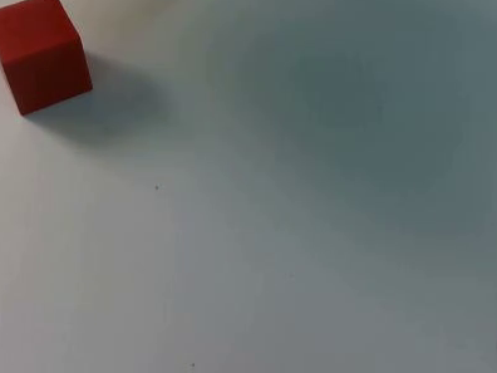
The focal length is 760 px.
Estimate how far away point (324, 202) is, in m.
0.457
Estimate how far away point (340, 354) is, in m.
0.396
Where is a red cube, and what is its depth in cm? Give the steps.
Location: (37, 40)
Endpoints: (21, 2), (58, 101)
Size in the image = √((58 − 21)² + (101 − 2)²) = 106 px
Actual size ≈ 6.7 cm
Distance = focal length × actual size / size in the image = 760 × 6.7 / 106 = 48.0 cm
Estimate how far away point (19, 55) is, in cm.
45.9
